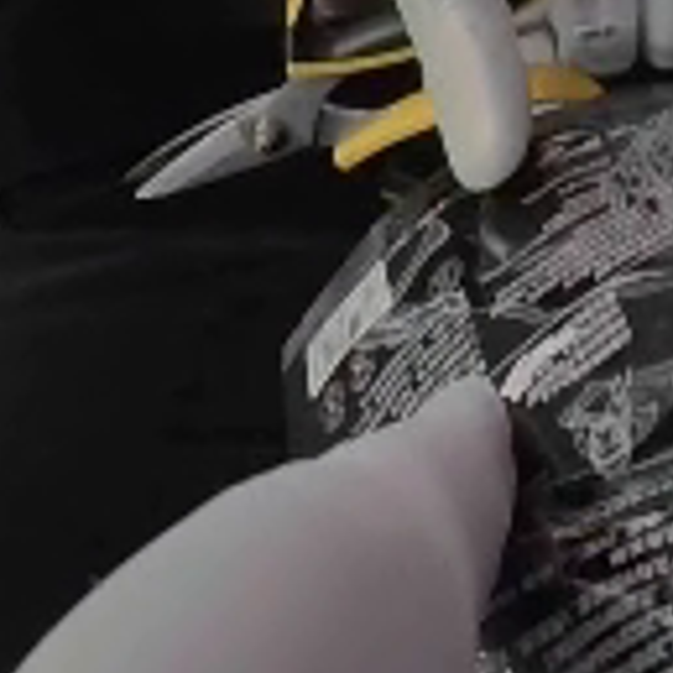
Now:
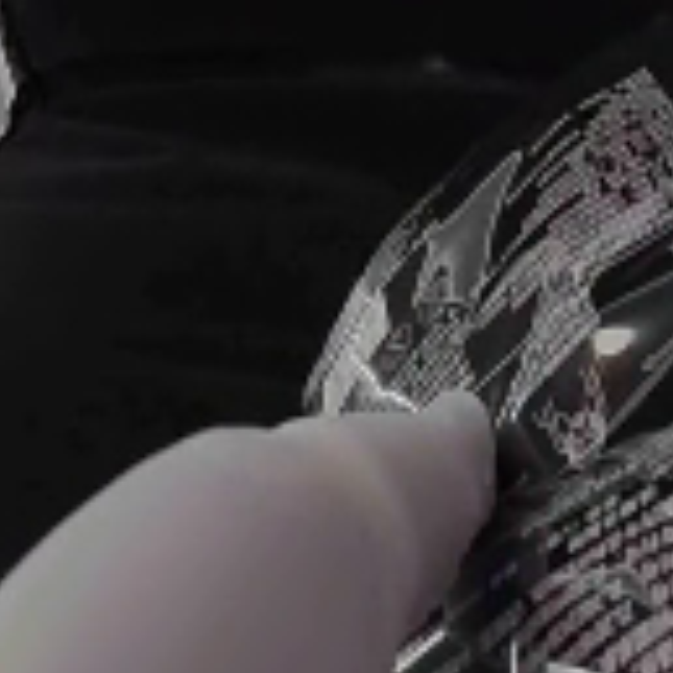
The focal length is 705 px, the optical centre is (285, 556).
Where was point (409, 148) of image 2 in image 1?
[358, 200]
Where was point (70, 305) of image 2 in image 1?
[59, 410]
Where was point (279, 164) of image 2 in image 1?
[238, 239]
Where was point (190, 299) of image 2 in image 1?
[171, 384]
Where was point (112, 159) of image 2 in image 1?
[79, 263]
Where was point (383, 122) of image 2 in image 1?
[330, 180]
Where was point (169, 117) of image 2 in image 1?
[128, 213]
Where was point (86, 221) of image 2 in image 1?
[62, 328]
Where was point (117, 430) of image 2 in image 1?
[119, 520]
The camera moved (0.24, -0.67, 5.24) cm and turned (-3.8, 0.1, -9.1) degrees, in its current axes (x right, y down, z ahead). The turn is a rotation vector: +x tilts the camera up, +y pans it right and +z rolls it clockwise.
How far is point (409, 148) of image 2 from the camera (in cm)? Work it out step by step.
In image 1: (358, 200)
Lens distortion: too large to triangulate
Estimated depth ≈ 112.0 cm
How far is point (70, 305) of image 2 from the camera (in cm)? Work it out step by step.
In image 1: (59, 410)
Lens distortion: too large to triangulate
Estimated depth ≈ 108.9 cm
